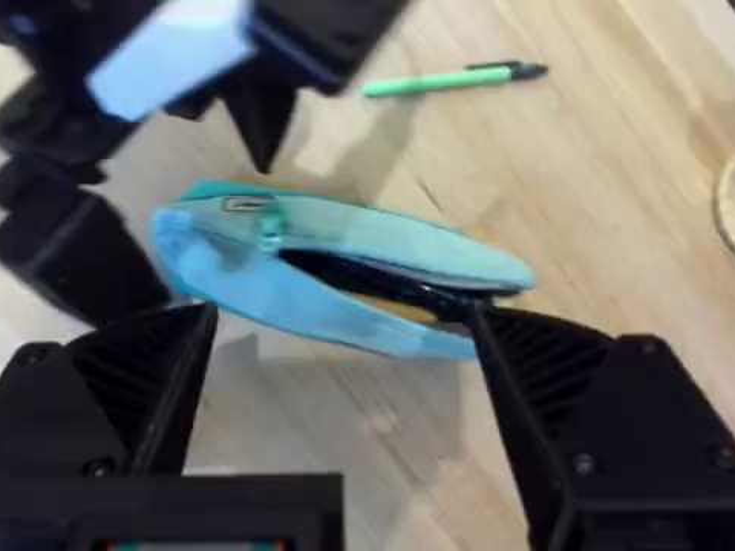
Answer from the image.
Is pixel column 686, row 141 farther from the camera than pixel column 302, row 211, or is it the other way around? Reply in plain English.
Pixel column 686, row 141.
Please verify whether the lens is less than 0.2 meters from pixel column 395, row 473. Write 1 for yes and 0 for no.
0
How far is pixel column 578, row 239 from me, looking through this camera? Measure in meters. Reply in plain English.
Approximately 0.431 meters.
I'm trying to figure out if pixel column 236, row 299 or pixel column 588, row 60 is closer to the camera. Which? Reply in plain English.
Pixel column 236, row 299 is in front.
